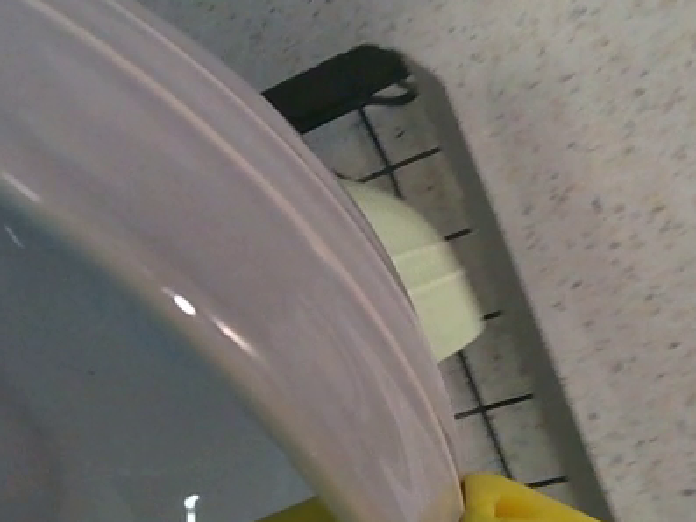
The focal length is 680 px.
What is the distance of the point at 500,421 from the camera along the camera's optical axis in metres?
0.297

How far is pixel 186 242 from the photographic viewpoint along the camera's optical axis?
6.2cm

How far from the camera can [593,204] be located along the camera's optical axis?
0.275m

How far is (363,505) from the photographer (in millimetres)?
63

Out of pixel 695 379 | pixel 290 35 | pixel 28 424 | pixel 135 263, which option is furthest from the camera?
pixel 290 35

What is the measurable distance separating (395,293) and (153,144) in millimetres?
34

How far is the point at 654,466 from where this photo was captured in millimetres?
272

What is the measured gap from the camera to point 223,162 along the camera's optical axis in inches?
2.71

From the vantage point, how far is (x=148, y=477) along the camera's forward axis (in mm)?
160

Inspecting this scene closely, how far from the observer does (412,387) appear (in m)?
0.078

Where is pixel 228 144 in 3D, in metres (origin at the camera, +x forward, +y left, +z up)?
(0.071, 0.012, 0.012)

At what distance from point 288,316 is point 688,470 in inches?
10.29

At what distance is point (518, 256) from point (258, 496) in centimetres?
17.5

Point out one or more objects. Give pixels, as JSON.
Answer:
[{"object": "lavender bowl", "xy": [72, 284]}]

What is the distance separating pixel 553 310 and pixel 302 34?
0.171 m

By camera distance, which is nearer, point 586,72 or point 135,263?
point 135,263

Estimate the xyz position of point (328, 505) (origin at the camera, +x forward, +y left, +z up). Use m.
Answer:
(0.062, 0.002, -0.022)

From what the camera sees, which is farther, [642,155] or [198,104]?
[642,155]
